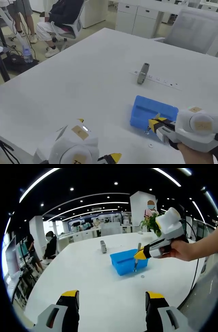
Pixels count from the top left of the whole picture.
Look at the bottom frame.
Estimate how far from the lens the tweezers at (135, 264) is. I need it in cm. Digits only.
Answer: 25.8
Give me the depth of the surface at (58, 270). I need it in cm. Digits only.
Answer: 37.8
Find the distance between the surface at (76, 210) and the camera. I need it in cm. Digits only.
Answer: 379.9
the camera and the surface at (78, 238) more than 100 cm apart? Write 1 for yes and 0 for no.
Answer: 1
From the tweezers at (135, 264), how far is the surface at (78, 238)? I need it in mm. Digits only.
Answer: 2624
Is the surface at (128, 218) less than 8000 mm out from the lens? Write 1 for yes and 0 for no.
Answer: 1
